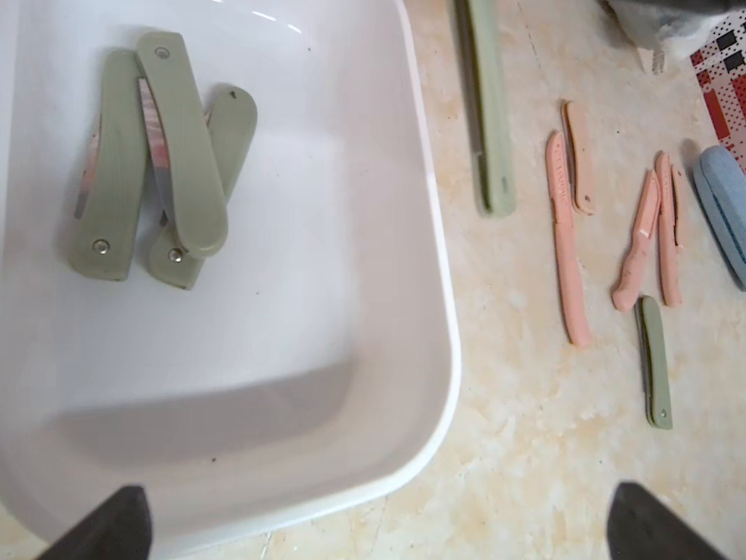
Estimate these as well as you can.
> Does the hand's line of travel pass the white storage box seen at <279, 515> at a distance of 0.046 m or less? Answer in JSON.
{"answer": false}
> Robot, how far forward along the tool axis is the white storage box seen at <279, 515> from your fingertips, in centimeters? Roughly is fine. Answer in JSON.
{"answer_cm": 4}
